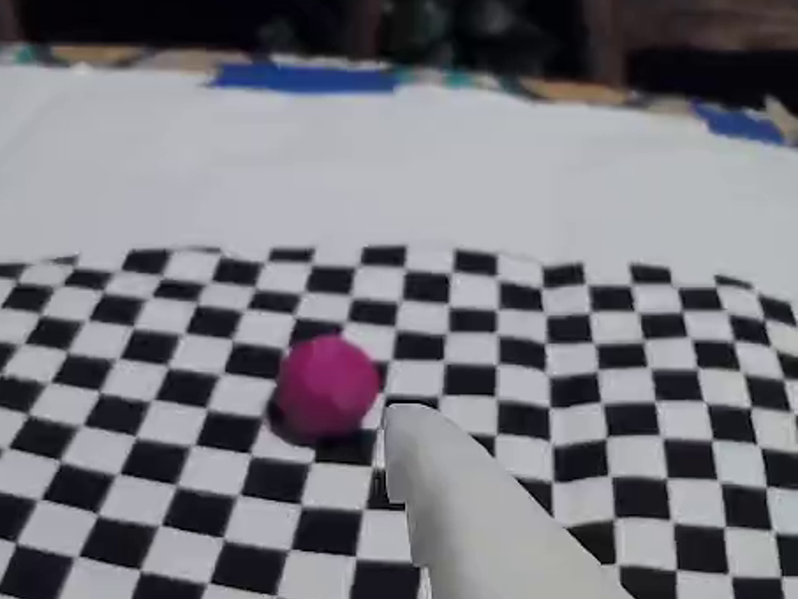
1. Tell me the distance between the camera and the pink ball at pixel (326, 381). A rough figure will do.
12 inches
2. Could you work out the distance between the checkered cloth at pixel (111, 529) and the pink ball at pixel (326, 381)? A rough figure will do.
3 inches
3. Could you tell me whether the pink ball at pixel (326, 381) would fit into a gap 3 inches wide?
Yes
